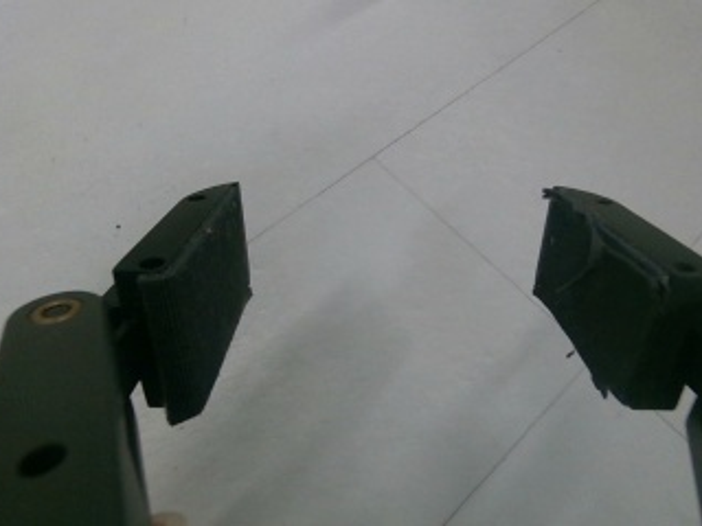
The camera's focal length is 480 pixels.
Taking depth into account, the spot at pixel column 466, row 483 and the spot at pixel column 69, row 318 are 94 millimetres apart.
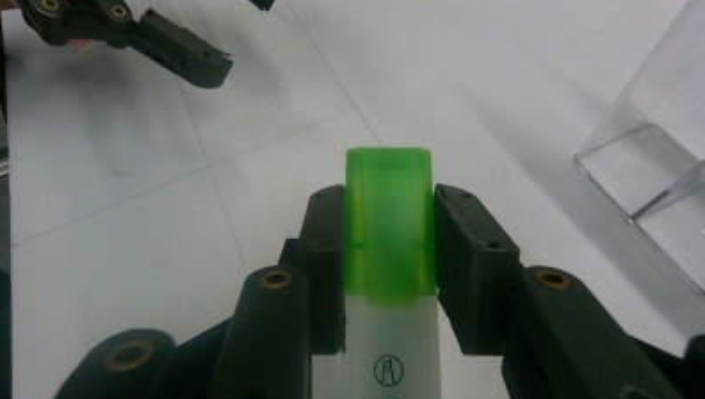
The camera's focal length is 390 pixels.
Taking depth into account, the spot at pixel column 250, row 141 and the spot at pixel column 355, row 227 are 158 millimetres apart.
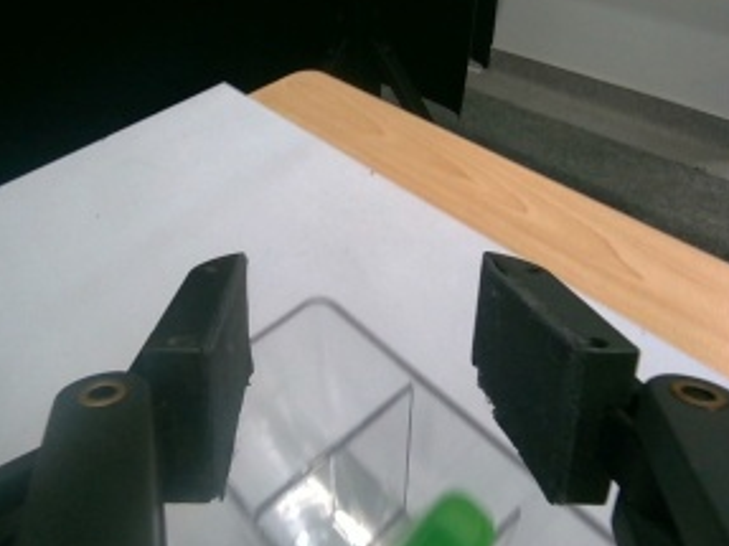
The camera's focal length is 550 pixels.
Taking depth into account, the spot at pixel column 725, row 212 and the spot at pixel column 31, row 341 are 1485 millimetres apart.
